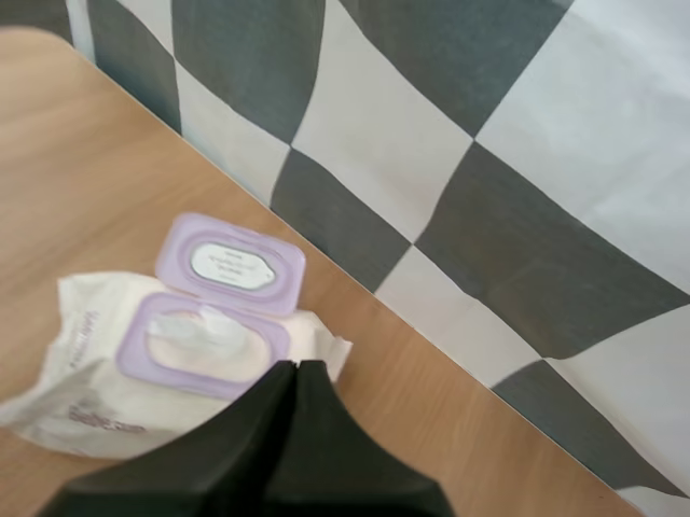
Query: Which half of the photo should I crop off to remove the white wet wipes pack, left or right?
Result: left
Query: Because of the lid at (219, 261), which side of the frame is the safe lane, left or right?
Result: right
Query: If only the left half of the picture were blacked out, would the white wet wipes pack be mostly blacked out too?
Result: yes
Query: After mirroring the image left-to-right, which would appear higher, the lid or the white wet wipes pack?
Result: the lid
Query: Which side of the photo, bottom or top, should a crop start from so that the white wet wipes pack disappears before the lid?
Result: bottom
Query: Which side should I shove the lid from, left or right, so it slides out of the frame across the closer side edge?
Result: right
